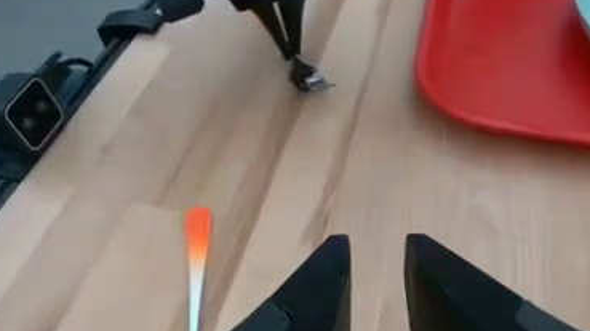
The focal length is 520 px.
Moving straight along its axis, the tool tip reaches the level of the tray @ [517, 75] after 13.0 inches.
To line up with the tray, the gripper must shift right.
